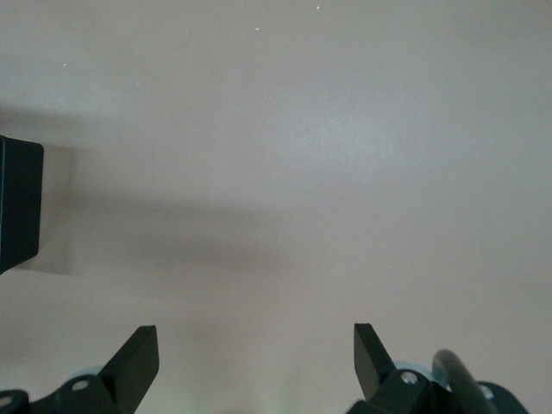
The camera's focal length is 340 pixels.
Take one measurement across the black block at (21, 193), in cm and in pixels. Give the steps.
Physical span: about 21.8 cm
Opposite edges: (21, 141), (21, 261)
Span in pixels = 261 - 141 = 120 px
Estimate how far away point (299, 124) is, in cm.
61.1
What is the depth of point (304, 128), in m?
0.61
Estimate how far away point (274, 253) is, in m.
0.64
